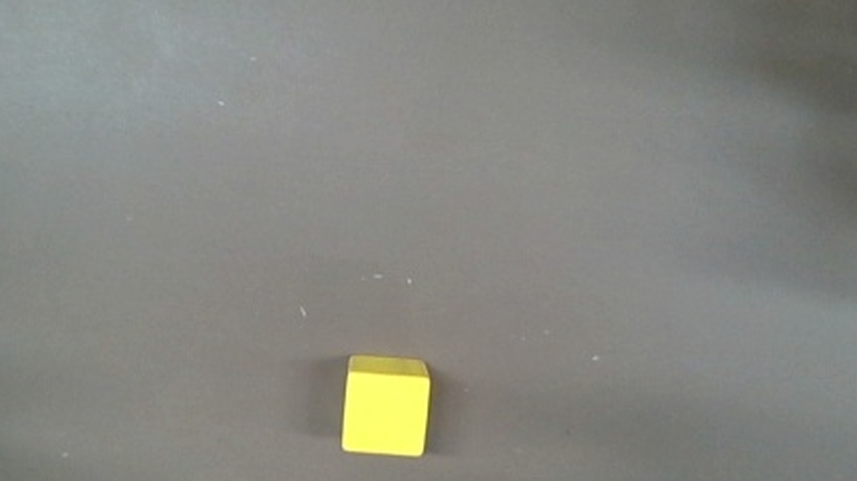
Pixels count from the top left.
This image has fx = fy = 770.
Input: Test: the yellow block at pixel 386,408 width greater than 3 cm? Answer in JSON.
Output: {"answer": true}
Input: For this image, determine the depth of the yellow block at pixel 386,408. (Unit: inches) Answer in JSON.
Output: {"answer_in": 18.2}
